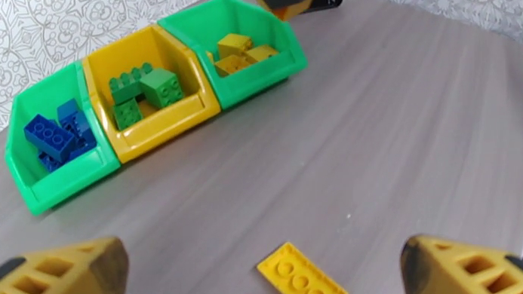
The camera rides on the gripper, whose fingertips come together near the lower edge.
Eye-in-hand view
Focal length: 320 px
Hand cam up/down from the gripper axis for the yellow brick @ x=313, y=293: Down
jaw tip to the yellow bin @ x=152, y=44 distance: 39.1 cm
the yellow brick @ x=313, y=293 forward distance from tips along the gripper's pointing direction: 5.1 cm
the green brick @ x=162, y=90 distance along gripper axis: 25.5 cm
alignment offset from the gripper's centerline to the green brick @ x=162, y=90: 10.6 cm to the left, 5.5 cm down
